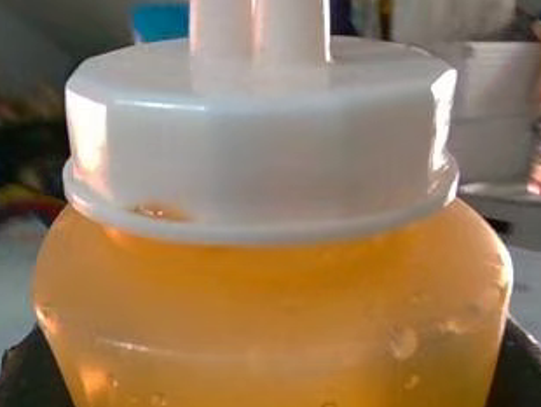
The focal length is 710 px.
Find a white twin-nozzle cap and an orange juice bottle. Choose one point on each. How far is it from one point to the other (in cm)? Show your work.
White twin-nozzle cap: pixel (171, 159), depth ~ 5.7 cm
Orange juice bottle: pixel (271, 369), depth ~ 5.6 cm
Offset in the image plane ~ 1.8 cm
Depth offset = 5.7 - 5.6 = 0.1 cm
Straight-line distance = sqrt(offset in the image plane**2 + depth offset**2) = sqrt(1.8**2 + 0.1**2) = 1.8 cm
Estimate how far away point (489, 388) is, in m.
0.065
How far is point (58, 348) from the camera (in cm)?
6.2
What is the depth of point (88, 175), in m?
0.063
